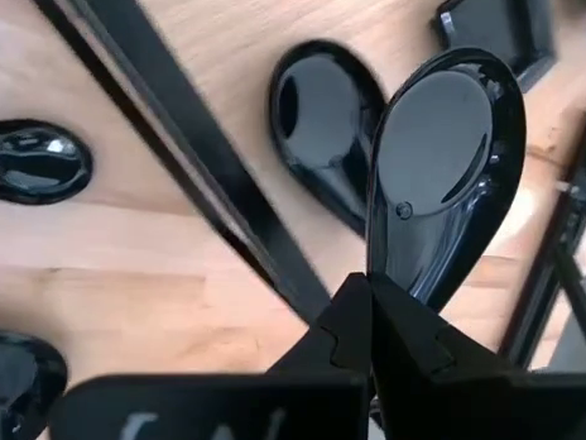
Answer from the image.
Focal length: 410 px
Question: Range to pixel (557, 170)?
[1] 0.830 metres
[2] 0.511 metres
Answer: 2

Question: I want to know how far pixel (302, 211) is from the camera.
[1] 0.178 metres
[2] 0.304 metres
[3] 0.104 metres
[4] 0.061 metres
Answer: 1

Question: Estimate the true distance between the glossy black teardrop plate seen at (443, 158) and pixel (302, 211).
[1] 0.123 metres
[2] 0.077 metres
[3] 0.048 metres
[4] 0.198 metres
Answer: 2

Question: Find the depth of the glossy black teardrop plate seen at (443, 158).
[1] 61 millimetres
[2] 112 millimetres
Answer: 2

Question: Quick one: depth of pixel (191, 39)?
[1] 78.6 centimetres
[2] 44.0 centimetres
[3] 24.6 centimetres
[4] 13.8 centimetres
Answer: 4

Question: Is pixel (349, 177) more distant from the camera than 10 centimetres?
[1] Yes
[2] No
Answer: 1

